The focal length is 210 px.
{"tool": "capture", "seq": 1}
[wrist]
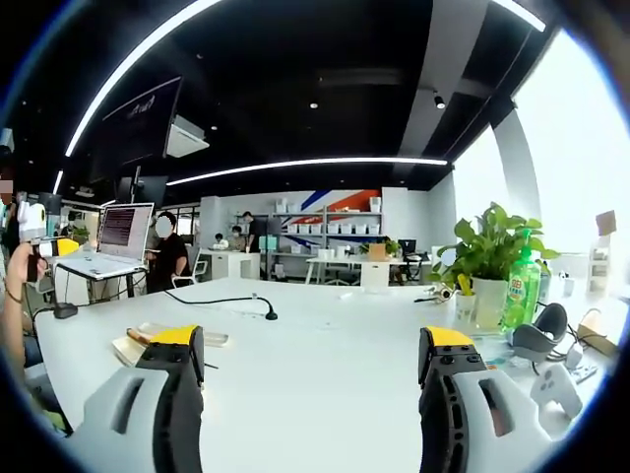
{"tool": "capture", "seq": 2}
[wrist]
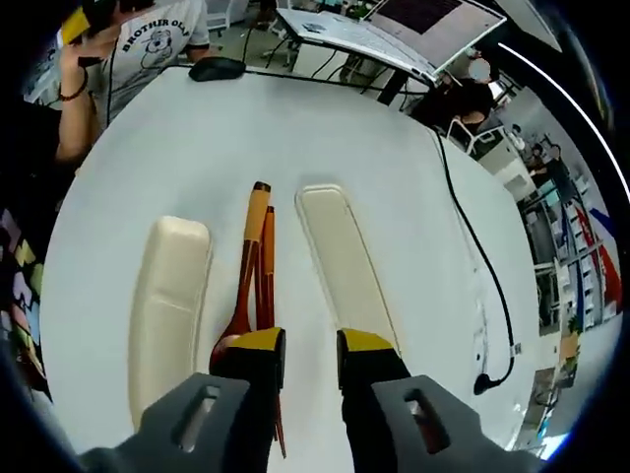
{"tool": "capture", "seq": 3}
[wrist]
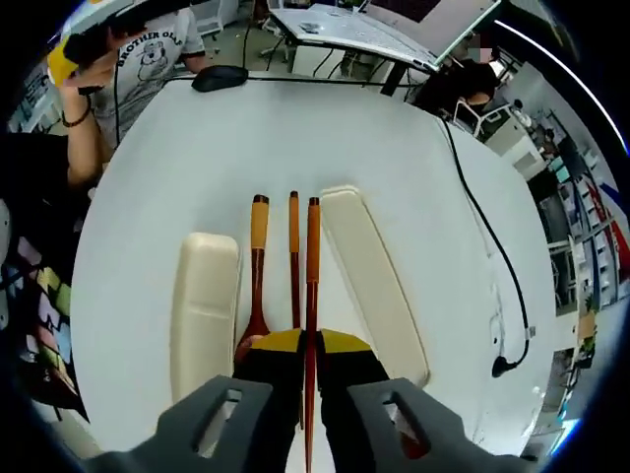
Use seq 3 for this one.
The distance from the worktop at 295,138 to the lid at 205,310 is 216 mm.
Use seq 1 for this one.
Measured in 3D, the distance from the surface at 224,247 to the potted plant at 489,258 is 4367 mm.
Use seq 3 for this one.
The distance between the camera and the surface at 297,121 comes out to 252 mm.
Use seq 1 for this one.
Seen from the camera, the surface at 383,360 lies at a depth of 333 mm.
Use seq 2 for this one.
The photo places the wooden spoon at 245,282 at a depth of 150 mm.
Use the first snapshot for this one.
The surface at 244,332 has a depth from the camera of 455 mm.
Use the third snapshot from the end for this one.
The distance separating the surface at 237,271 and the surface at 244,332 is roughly 3370 mm.
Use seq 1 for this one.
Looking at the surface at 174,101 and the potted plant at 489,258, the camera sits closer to the potted plant at 489,258.
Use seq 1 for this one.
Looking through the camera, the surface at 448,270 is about 576 mm away.
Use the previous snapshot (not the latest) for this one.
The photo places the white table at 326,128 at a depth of 257 mm.
